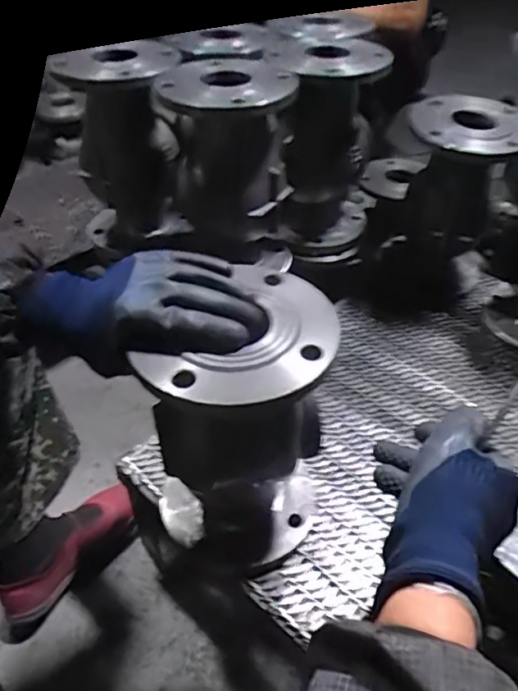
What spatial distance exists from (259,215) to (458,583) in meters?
0.54

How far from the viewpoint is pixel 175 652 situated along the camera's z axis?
2.310ft

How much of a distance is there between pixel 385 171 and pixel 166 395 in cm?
79.0

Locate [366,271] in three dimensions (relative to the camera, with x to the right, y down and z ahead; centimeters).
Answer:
(20.4, -14.0, 102.9)

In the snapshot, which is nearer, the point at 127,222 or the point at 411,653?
the point at 411,653

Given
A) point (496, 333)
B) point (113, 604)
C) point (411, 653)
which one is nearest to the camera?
point (411, 653)

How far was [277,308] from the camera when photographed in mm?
468

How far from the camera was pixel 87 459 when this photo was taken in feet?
2.94

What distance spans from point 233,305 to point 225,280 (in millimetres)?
25

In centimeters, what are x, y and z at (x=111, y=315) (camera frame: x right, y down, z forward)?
(-12.0, -2.4, 44.0)

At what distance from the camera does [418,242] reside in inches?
35.33

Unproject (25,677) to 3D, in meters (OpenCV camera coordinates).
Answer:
(-0.289, 0.411, 0.675)

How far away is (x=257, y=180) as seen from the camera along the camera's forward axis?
0.68 meters

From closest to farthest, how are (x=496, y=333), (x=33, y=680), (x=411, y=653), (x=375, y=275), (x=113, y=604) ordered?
(x=411, y=653) < (x=33, y=680) < (x=113, y=604) < (x=496, y=333) < (x=375, y=275)

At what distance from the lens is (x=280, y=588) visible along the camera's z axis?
1.878ft

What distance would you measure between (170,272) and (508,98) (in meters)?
0.61

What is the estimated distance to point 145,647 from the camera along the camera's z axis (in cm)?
70.9

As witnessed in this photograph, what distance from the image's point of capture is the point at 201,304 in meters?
0.43

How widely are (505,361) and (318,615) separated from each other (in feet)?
1.53

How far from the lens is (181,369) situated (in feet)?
1.37

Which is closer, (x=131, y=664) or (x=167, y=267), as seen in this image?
(x=167, y=267)

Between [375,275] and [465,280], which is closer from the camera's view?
[465,280]

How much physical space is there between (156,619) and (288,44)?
0.78 meters
